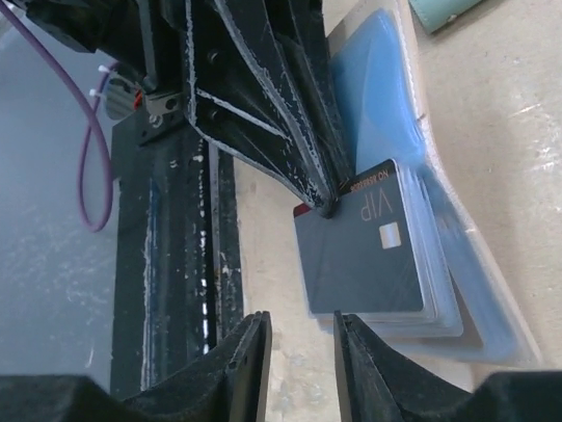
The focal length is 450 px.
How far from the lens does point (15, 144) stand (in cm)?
65.8

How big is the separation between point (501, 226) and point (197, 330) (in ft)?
0.75

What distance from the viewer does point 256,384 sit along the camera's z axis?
104mm

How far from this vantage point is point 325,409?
265 millimetres

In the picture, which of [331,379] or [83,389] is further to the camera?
[331,379]

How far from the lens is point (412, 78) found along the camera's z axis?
158 millimetres

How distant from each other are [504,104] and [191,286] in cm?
25.6

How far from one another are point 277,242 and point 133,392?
17.4 centimetres

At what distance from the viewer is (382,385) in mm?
79

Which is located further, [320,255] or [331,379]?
[331,379]

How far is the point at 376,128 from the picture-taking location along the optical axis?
171 millimetres

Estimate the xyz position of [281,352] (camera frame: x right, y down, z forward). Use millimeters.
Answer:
(0, 94, 296)

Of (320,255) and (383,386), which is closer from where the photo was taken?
(383,386)

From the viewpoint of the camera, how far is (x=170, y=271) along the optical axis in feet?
1.25

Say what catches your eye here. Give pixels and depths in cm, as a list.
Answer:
- dark card (356,256): 18.2 cm

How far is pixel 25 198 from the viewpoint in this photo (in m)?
0.59

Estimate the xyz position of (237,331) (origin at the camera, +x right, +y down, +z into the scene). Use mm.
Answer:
(-12, 33, 123)

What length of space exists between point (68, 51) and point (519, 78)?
576 millimetres
